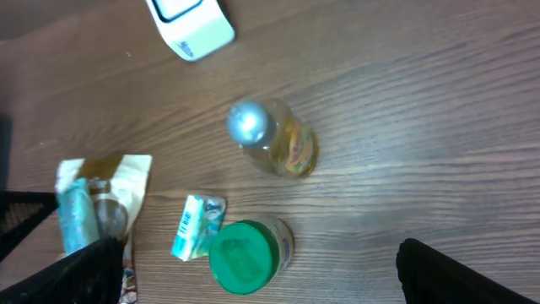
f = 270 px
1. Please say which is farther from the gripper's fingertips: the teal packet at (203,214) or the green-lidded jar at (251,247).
teal packet
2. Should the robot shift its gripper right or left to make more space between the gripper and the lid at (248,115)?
right
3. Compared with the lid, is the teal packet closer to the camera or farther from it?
farther
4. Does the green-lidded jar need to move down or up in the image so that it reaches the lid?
up
